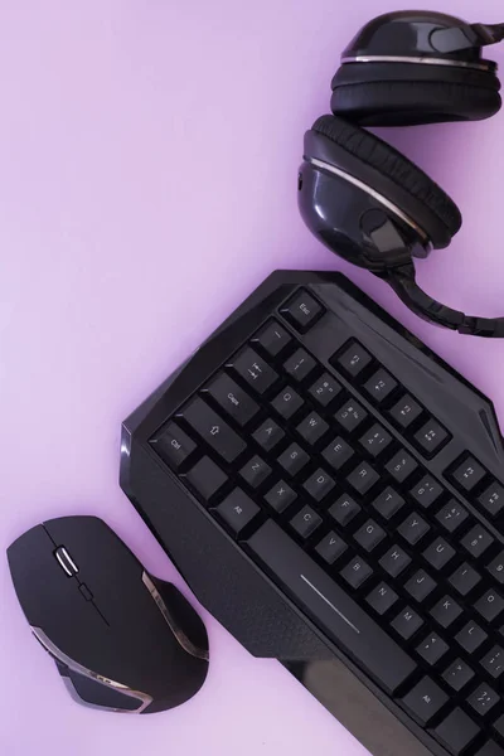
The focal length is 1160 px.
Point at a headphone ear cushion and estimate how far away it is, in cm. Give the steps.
Position in the image: (413, 102)
Opposite edges: (332, 102), (500, 102)
Size in the image = 500 - 332 = 168 px
True size ≈ 8.6 cm
Distance from the camera = focal length * true size / size in the image = 1160 * 8.6 / 168 = 59.4 cm
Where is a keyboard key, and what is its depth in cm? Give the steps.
Position in the image: (332, 607)
Opposite edges: (256, 532), (403, 682)
Size in the image = sqrt((403 - 256)^2 + (682 - 532)^2) = 210 px
True size ≈ 11.1 cm
Distance from the camera = focal length * true size / size in the image = 1160 * 11.1 / 210 = 61.3 cm
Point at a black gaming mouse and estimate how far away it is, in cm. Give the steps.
Position in the image: (108, 618)
Opposite edges: (28, 532), (184, 701)
Size in the image = sqrt((184 - 28)^2 + (701 - 532)^2) = 230 px
True size ≈ 12.7 cm
Distance from the camera = focal length * true size / size in the image = 1160 * 12.7 / 230 = 64.1 cm
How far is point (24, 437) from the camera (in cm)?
66.4
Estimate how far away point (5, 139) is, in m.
0.657
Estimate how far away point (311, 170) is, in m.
0.605
